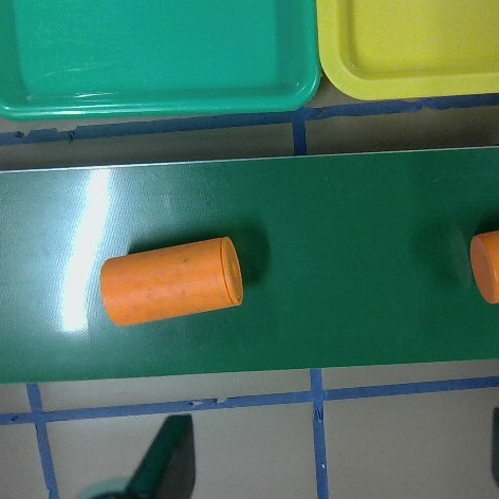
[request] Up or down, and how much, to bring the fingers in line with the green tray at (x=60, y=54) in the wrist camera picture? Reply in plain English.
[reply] To line the gripper up with the green tray at (x=60, y=54) in its own frame, it must move 18.4 cm up.
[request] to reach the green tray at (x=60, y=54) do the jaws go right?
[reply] No.
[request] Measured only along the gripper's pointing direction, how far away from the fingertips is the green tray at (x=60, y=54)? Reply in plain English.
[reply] Projected onto the approach axis, the distance from the fingertips to the green tray at (x=60, y=54) comes to 23.2 cm.
